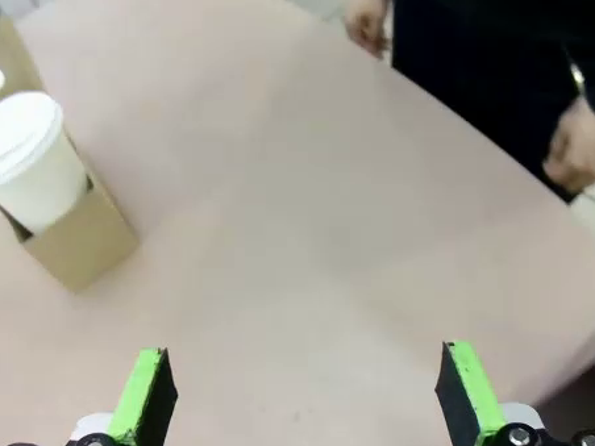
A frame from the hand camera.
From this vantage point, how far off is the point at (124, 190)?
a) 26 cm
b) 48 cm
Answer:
b)
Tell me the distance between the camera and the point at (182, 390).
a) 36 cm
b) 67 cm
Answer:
a)
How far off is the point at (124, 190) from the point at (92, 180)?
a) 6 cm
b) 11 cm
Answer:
b)
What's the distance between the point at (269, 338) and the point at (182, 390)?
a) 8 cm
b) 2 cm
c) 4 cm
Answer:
a)
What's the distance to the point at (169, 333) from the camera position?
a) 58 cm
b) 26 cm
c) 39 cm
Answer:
c)
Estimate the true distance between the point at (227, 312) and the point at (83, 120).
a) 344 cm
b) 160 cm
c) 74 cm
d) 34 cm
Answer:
d)
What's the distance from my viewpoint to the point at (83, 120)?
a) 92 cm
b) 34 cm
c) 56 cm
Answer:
c)
